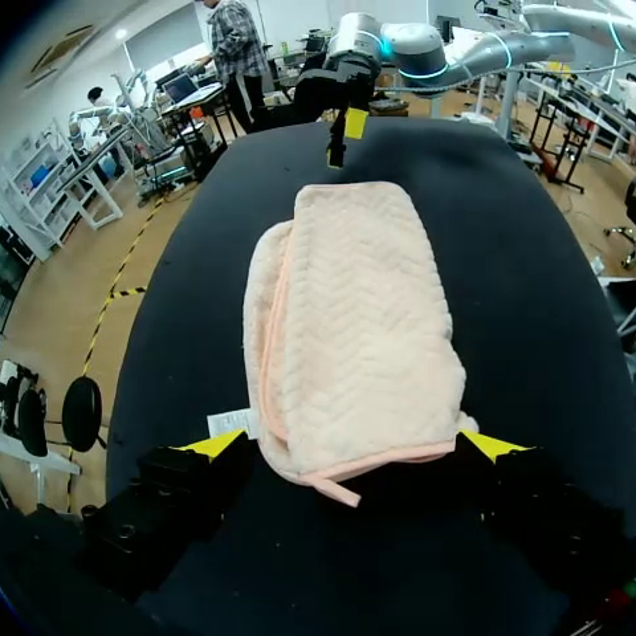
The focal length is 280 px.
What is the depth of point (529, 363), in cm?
24.7
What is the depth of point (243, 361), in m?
0.274
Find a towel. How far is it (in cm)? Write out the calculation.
Position in the image: (358, 319)
Endpoints: (245, 368), (451, 316)
Apparent span = sqrt((451 - 245)^2 + (368 - 316)^2) = 212 px
Real span: about 19.7 cm
Distance from the camera = focal length * real span / apparent span = 280 * 19.7 / 212 = 26.0 cm
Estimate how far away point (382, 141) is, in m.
0.473
